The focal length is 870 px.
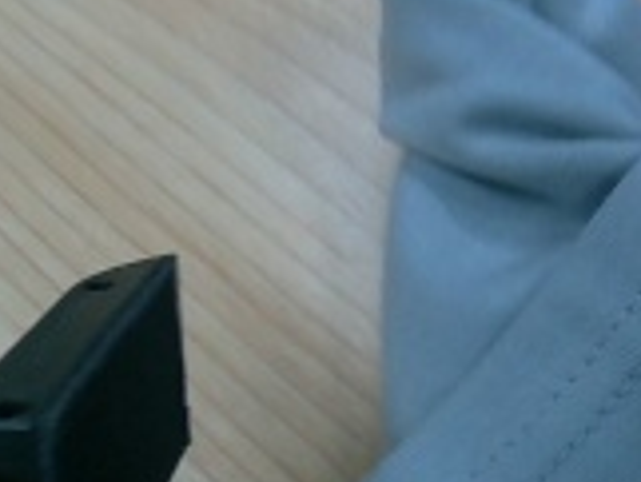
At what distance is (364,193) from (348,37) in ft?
0.117

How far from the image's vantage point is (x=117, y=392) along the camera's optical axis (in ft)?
0.271

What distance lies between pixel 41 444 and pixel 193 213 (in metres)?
0.089

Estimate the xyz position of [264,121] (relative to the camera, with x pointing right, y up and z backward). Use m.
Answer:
(-0.010, 0.022, -0.162)

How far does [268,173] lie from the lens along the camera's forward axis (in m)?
0.156

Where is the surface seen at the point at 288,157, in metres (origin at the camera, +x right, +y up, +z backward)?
(-0.005, 0.015, -0.157)

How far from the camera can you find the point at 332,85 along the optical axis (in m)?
0.163

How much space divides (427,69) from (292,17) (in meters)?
0.061

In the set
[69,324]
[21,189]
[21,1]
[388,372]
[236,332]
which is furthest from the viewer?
[21,1]

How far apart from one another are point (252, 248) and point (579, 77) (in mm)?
67

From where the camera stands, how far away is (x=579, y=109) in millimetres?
97

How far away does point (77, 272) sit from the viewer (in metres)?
0.153

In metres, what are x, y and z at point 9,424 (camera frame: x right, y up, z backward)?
(-0.024, -0.014, -0.068)

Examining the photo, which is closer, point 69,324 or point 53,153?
point 69,324

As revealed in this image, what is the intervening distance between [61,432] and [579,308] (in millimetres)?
53

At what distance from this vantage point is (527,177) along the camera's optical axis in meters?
0.097

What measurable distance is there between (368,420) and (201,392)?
1.08 inches

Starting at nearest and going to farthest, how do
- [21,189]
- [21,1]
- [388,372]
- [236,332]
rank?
[388,372] < [236,332] < [21,189] < [21,1]

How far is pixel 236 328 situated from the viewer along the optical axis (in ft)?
0.469

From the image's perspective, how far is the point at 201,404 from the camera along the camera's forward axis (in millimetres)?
138

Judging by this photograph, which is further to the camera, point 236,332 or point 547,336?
point 236,332

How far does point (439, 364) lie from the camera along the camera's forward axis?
9.8 centimetres
